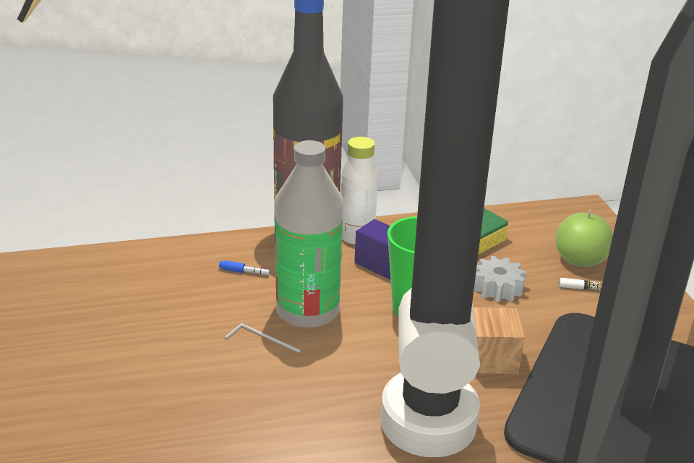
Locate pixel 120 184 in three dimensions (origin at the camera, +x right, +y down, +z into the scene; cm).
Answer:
(-65.8, -13.5, 269.3)

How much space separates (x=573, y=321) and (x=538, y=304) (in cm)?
5.0

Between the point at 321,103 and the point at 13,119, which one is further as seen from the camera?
the point at 13,119

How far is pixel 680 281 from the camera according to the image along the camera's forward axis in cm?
76.3

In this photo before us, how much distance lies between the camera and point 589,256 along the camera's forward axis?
3.420 feet

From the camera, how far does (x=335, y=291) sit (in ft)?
3.15

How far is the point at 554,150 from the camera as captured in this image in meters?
2.56

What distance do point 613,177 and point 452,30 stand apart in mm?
2145

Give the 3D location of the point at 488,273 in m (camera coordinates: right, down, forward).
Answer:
(0.155, 0.046, 1.019)

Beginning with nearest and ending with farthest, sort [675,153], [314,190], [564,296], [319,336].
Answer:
[675,153] → [314,190] → [319,336] → [564,296]

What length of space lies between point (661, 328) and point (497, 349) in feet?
0.54

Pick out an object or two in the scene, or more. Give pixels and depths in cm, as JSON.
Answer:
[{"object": "battery", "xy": [579, 284], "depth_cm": 103.1}, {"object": "plug", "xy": [241, 268], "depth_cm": 103.6}]

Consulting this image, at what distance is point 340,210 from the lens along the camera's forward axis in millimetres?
913

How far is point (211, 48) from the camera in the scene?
3.48 metres

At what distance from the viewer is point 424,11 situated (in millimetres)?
2526

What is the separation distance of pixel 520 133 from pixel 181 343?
5.676 feet

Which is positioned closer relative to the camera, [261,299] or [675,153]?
[675,153]

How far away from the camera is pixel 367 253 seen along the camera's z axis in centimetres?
104.4
